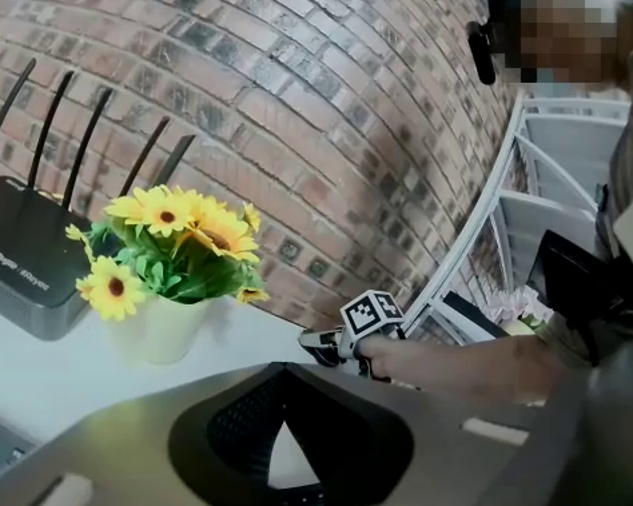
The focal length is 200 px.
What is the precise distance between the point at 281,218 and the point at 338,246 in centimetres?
14.4

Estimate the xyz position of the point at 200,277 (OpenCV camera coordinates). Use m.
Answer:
(-0.109, 0.023, 0.169)

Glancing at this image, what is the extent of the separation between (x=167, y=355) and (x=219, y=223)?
0.146 metres

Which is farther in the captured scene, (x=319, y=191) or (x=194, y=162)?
(x=319, y=191)

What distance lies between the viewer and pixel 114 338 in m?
0.124

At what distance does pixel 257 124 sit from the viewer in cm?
30.3

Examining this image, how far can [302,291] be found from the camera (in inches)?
17.48

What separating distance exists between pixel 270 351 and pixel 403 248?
41.7cm

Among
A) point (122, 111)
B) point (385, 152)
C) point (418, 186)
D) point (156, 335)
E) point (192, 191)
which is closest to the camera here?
point (156, 335)

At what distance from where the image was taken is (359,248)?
0.469m

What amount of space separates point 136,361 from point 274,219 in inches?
12.03

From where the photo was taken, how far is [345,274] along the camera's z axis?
47.6 centimetres

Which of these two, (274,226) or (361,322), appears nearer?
(361,322)

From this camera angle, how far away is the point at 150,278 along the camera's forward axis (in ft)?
0.408

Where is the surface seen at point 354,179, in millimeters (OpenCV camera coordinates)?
(81, -151, 409)

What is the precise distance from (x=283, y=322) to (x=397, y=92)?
581mm

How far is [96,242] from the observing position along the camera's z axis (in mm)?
107

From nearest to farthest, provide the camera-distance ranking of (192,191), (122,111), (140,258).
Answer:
(140,258)
(192,191)
(122,111)

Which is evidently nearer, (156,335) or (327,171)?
(156,335)

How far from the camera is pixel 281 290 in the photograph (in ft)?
1.384

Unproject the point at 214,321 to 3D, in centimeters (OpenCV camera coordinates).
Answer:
(-15.6, 10.7, 27.5)

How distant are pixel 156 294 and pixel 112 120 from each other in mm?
330

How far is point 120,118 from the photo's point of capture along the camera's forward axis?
7.87 inches
